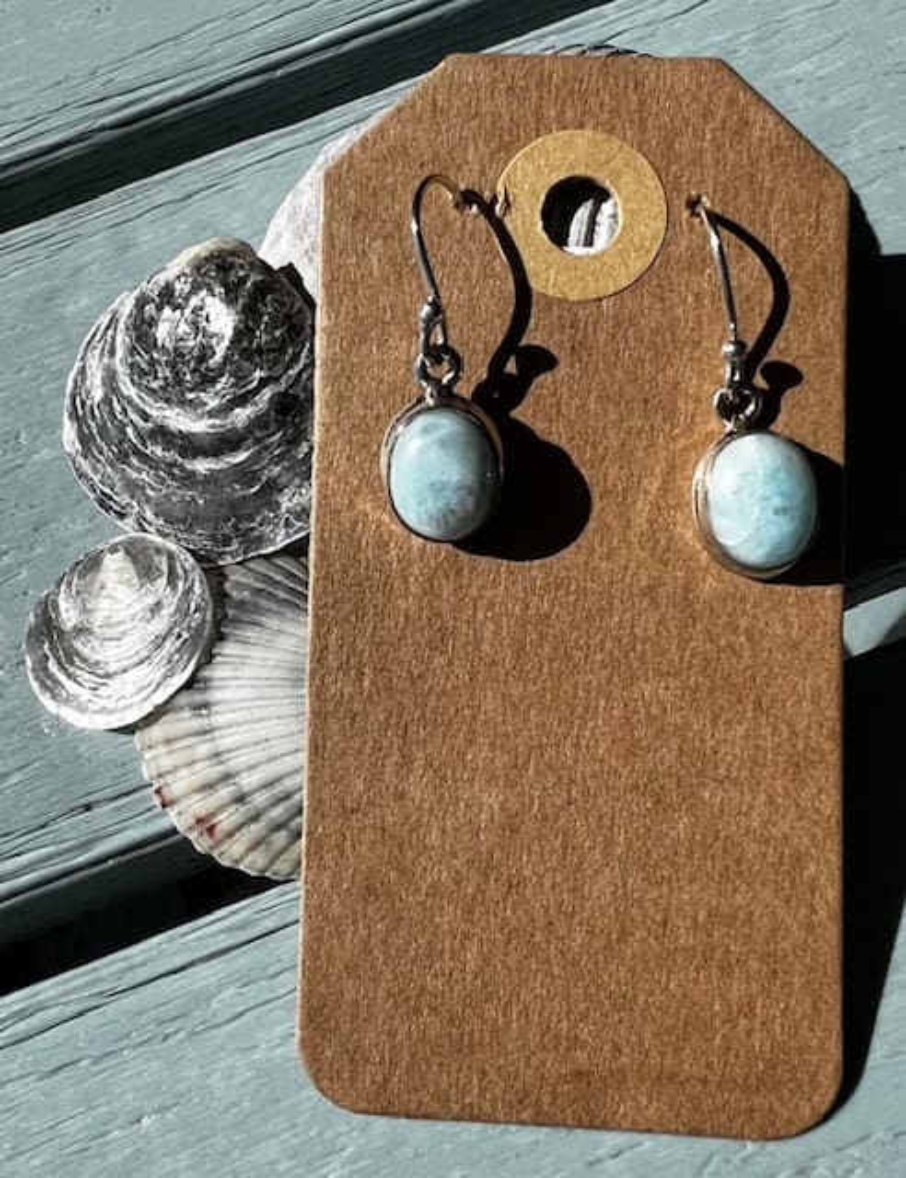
<question>How long do you think the silver earring at (748,464) is? [centimeters] Number only.</question>
<answer>3.3</answer>
<question>Okay, and how long is the cardboard price tag? [centimeters] Number only.</question>
<answer>9.5</answer>
<question>Would the cardboard price tag make it through a 2.1 centimeters-wide passage?</question>
<answer>no</answer>
<question>how wide the silver earring at (748,464) is? [centimeters] Number only.</question>
<answer>1.0</answer>
